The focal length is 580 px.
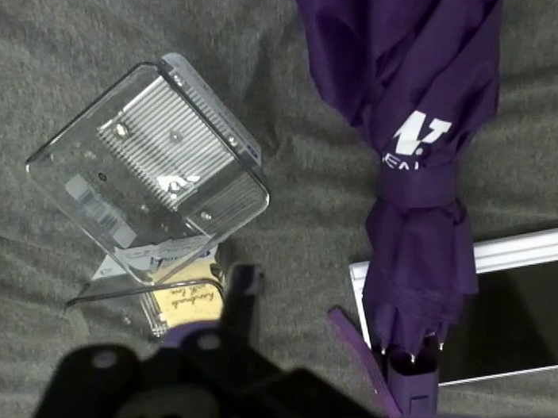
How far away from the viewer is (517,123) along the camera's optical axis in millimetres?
373

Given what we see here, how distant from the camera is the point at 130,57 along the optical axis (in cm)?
37.3

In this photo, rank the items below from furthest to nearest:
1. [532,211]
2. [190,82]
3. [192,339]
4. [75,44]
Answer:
[532,211]
[75,44]
[190,82]
[192,339]

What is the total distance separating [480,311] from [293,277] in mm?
145

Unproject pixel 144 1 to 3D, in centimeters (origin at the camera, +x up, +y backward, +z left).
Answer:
(12.3, -35.6, 8.0)

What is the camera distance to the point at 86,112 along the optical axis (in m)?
0.380

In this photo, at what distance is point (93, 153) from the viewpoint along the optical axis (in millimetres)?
387

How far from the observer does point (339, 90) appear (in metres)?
0.302

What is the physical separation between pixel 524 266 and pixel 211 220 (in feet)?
0.751

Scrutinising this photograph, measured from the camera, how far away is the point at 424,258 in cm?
34.1

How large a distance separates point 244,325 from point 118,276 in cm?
30.6

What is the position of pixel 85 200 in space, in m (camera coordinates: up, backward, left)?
(0.005, -0.362, 0.117)

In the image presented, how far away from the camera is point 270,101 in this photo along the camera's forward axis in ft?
1.247

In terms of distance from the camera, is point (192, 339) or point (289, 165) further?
point (289, 165)

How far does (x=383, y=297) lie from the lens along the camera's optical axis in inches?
14.40

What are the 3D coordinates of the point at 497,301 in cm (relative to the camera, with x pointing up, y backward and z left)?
(-7.0, -42.7, -16.4)

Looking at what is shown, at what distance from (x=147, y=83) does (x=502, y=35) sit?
0.221 m

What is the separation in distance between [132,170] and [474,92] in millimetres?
230

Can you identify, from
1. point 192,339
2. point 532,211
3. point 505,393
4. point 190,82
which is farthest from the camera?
point 505,393

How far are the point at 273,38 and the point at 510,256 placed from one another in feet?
0.736

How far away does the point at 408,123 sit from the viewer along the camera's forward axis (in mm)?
303

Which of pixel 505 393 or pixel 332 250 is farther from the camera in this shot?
pixel 505 393

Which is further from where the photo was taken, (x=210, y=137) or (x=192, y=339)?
(x=210, y=137)
